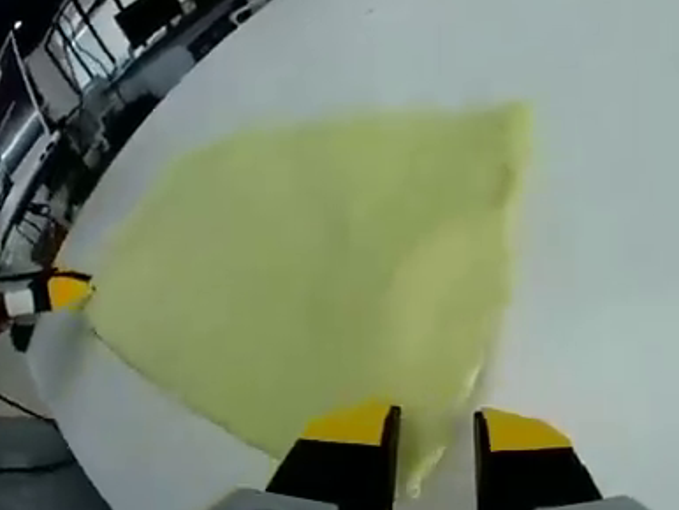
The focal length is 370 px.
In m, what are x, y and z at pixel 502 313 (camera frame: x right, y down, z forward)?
(0.065, 0.025, 0.139)

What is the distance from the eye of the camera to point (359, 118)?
0.27m

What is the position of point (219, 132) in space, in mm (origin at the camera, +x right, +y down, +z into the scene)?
(-138, -130, 381)

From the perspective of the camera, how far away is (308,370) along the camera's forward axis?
0.554 ft

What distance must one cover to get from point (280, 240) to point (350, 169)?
0.06 meters

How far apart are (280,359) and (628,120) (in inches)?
9.24

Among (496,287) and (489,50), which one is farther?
(489,50)

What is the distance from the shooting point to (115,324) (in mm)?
279

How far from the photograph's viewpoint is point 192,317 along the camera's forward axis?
23.0 cm

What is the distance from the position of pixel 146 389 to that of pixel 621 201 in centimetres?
30.1

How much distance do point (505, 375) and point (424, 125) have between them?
0.17 metres

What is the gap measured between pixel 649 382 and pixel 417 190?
0.15m

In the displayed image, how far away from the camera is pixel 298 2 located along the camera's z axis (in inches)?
26.84

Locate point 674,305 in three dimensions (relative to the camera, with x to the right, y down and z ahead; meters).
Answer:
(0.129, 0.022, 0.101)

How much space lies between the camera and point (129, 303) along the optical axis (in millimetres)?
283

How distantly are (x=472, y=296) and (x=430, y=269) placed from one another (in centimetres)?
2.5

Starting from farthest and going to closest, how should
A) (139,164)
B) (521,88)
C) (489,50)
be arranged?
1. (139,164)
2. (489,50)
3. (521,88)

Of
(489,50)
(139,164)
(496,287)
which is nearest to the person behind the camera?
(496,287)

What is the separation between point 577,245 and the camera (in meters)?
0.14

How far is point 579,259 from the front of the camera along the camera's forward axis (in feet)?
0.44

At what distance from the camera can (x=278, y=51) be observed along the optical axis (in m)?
0.47

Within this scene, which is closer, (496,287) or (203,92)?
(496,287)
